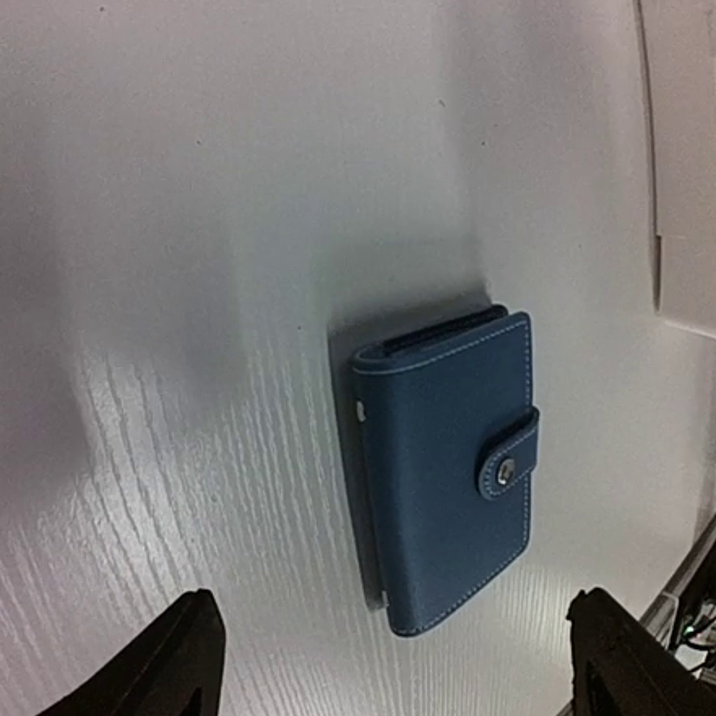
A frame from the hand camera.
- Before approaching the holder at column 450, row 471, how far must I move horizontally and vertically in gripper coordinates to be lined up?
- Go 0.7 inches right and 1.0 inches down.
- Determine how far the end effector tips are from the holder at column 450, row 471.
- 3.4 inches away.
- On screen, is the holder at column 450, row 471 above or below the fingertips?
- The holder at column 450, row 471 appears above the fingertips in the image.
